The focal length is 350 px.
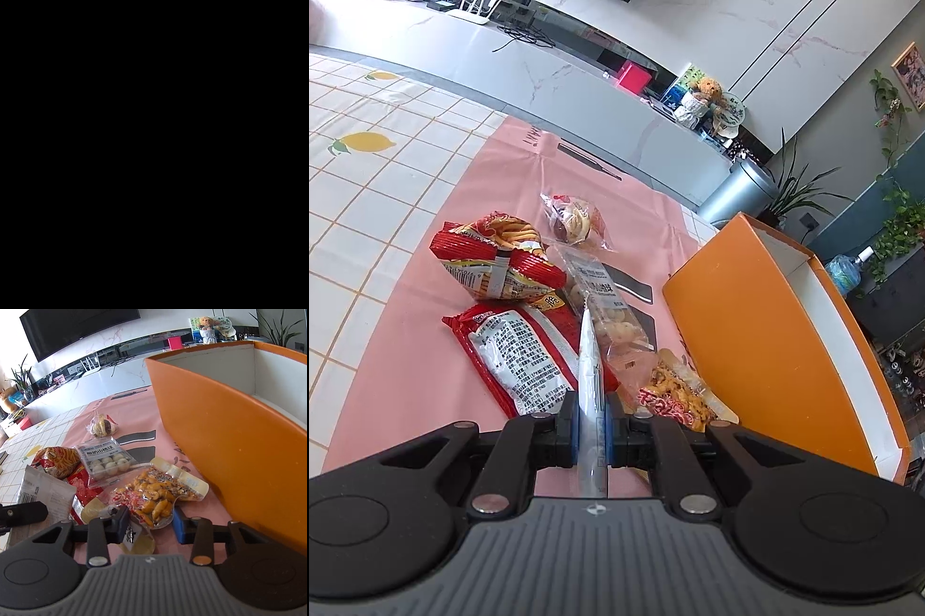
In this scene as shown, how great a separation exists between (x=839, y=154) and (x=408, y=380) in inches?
95.72

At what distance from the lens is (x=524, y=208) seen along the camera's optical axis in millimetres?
310

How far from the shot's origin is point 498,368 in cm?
19.2

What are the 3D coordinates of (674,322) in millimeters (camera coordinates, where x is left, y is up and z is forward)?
(-55, -14, 338)

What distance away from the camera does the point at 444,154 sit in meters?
0.29

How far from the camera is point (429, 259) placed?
0.722 ft

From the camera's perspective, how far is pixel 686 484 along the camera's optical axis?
0.216 ft

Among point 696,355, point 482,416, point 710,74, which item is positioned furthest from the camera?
point 710,74

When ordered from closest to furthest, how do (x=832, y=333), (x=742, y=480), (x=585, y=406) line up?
1. (x=742, y=480)
2. (x=585, y=406)
3. (x=832, y=333)

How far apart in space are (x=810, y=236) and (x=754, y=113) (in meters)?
1.06

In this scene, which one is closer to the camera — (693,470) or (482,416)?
(693,470)

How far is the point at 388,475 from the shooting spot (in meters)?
0.06

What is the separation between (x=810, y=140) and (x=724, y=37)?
0.81m

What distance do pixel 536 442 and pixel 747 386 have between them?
0.23 metres

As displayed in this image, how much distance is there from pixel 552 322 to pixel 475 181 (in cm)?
17.1

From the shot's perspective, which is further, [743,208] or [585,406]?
[743,208]

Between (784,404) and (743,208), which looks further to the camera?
(743,208)

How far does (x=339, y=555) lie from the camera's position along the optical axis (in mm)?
34

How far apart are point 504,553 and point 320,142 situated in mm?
355

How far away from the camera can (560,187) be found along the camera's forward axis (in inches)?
14.22

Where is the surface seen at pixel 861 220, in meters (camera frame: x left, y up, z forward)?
(-1.802, 0.652, 2.081)

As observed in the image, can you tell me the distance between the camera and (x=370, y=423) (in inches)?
5.52

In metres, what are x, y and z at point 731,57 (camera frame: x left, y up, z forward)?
(-0.599, 1.268, 1.392)
